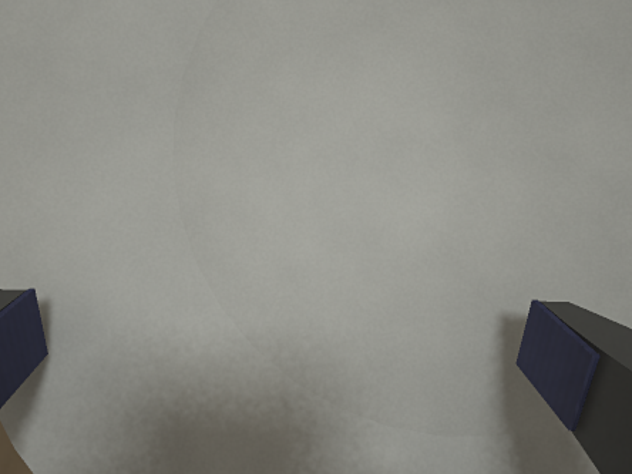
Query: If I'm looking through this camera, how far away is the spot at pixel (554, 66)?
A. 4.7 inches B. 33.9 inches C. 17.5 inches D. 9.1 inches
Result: A. 4.7 inches
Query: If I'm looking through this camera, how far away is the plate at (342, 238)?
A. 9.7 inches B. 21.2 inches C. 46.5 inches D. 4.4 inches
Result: D. 4.4 inches
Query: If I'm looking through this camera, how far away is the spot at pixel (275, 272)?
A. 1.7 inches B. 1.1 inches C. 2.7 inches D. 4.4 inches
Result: D. 4.4 inches
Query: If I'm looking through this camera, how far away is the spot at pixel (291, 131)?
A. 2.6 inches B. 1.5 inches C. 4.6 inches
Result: C. 4.6 inches
